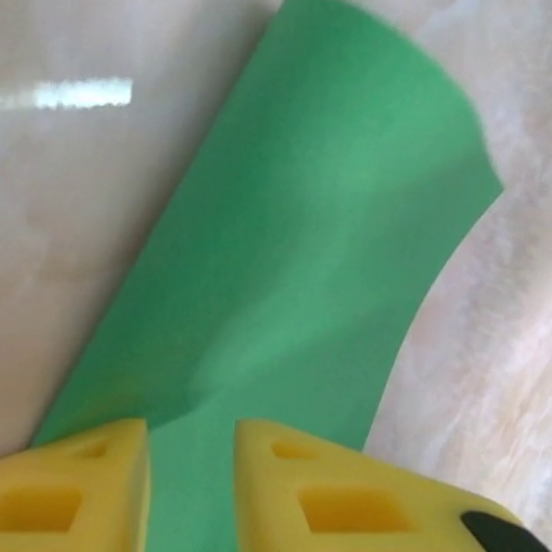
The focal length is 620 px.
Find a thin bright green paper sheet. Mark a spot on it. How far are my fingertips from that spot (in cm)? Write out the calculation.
Where the fingertips would meet: at (190, 446), depth ≈ 9.4 cm
Thin bright green paper sheet: at (340, 176), depth ≈ 10.7 cm
Forward = object depth − fingertip depth = 10.7 − 9.4 = 1.3 cm
Right of the fingertips ≈ 2.6 cm
Down from the fingertips ≈ -4.2 cm
Distance = √(forward² + right² + down²) = √(1.3² + 2.6² + (-4.2)²) = 5.1 cm
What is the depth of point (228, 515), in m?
0.110
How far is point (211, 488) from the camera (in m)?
0.105
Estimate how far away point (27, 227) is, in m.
0.073
